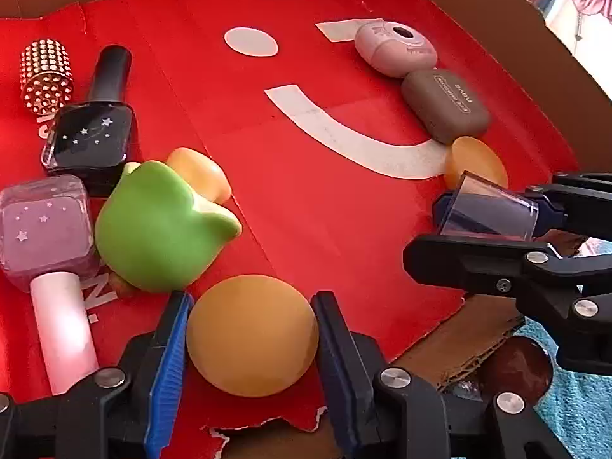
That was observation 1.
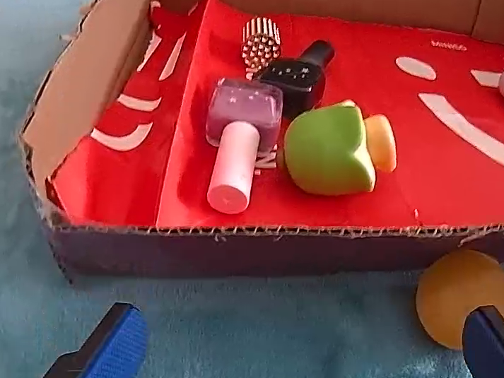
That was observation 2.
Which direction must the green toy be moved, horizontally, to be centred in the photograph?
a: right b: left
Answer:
b: left
